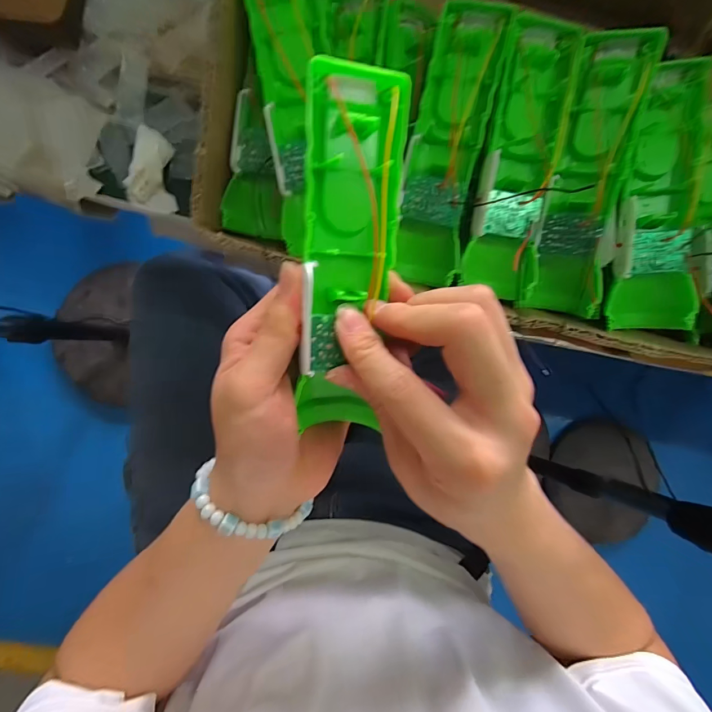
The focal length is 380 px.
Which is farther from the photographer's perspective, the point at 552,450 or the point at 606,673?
the point at 552,450

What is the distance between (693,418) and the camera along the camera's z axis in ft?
2.932

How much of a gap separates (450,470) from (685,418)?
1092mm

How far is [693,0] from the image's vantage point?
0.225m

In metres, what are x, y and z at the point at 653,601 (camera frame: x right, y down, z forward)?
(0.740, 0.613, 0.951)

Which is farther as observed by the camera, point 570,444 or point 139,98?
point 570,444

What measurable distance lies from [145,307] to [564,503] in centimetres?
125.7

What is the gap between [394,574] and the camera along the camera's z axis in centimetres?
34.2

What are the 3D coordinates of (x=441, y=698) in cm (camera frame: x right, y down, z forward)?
(5.4, 21.5, 24.0)

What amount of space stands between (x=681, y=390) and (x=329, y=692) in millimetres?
1000

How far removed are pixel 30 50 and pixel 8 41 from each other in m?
0.015

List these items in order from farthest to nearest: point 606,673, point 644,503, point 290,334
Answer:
1. point 644,503
2. point 606,673
3. point 290,334

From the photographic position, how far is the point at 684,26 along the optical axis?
23.0 cm

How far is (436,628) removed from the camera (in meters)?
0.292

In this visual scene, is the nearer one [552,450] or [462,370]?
[462,370]

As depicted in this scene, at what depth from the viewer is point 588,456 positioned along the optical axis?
111.2cm

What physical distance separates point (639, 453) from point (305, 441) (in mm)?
1268

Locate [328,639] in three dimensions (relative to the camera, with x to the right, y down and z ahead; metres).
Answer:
(-0.020, 0.208, 0.280)

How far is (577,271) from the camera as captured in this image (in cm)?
24.7

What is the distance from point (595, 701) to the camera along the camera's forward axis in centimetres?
23.0

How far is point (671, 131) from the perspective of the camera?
0.773 ft

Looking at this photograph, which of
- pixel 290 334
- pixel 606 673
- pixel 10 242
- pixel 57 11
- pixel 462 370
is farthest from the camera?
pixel 10 242

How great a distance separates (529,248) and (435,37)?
13.8 cm
